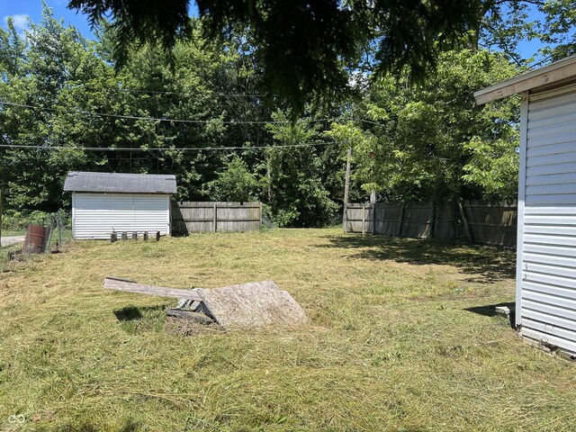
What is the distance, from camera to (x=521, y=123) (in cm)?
502

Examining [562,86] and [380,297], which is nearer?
[562,86]

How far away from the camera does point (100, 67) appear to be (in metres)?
25.7

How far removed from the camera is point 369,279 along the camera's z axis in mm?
9039

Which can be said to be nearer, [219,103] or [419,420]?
[419,420]

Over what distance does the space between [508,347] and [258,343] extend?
2841 millimetres

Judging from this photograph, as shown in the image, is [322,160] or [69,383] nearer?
[69,383]

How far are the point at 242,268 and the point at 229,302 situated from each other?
190 inches

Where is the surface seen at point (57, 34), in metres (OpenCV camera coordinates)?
(-16.37, -12.86, 28.12)

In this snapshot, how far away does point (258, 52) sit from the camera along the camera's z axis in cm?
191

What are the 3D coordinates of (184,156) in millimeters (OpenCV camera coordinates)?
(-6992, -4026, 26672)

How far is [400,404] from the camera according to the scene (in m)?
3.16

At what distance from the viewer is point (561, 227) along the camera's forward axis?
4.43 metres

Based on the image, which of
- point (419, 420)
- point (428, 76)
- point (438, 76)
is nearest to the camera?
point (428, 76)

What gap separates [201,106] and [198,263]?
1897cm

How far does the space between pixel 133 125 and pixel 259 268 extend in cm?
1916

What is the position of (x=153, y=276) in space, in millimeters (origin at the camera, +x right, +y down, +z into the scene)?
(-3046, 1375, 8977)

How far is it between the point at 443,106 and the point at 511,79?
670cm

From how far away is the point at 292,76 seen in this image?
1599 millimetres

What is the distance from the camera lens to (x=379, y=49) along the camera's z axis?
189 centimetres

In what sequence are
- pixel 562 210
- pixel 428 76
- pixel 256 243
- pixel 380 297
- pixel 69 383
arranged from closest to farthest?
1. pixel 428 76
2. pixel 69 383
3. pixel 562 210
4. pixel 380 297
5. pixel 256 243

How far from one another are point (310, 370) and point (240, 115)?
2848cm

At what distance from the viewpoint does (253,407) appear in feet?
10.2
